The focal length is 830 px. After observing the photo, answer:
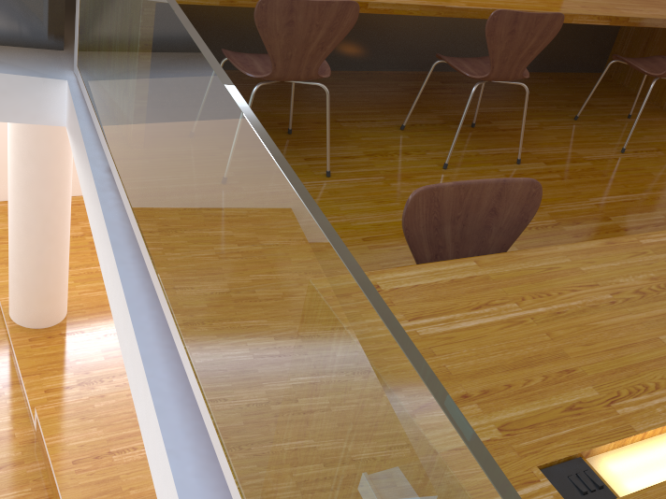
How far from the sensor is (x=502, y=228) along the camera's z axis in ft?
6.36

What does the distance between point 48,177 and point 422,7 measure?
3.46 metres

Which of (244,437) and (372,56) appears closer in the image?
(244,437)

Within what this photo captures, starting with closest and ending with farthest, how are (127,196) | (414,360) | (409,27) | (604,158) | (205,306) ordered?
(414,360)
(205,306)
(127,196)
(604,158)
(409,27)

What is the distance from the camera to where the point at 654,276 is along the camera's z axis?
182 centimetres

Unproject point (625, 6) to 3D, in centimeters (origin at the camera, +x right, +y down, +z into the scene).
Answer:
(145, -121, 405)

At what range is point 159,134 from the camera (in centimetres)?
236

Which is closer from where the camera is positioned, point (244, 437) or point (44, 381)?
point (244, 437)

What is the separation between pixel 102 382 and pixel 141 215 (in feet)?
12.7

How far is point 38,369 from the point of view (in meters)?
6.17

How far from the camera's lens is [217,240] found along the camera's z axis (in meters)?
1.92

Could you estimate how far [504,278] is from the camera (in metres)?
1.69

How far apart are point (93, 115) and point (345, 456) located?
2.36 meters

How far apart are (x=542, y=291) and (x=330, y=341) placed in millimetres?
527

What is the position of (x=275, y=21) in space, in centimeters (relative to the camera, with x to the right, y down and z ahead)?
(-19, -75, 274)

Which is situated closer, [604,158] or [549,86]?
[604,158]

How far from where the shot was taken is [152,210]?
250 centimetres

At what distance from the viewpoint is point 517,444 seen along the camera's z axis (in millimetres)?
1290

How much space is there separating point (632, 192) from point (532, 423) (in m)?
2.61

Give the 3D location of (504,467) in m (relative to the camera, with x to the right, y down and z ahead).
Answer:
(0.26, 0.33, 1.24)

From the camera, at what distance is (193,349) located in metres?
2.17

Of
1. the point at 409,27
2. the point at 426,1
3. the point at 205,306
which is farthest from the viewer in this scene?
the point at 409,27

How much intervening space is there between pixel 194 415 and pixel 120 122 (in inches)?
42.0
